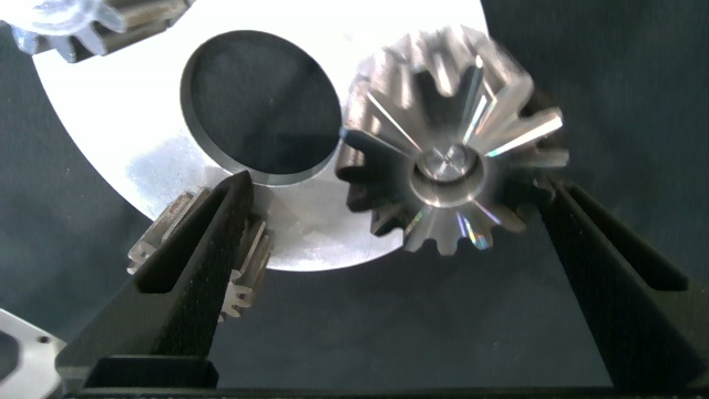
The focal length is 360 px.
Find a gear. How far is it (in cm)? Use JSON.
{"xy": [441, 140], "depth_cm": 8.2}
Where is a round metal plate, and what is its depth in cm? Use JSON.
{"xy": [114, 93], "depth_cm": 11.0}
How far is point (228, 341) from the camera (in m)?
0.18
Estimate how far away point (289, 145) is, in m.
0.12
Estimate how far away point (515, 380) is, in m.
0.18
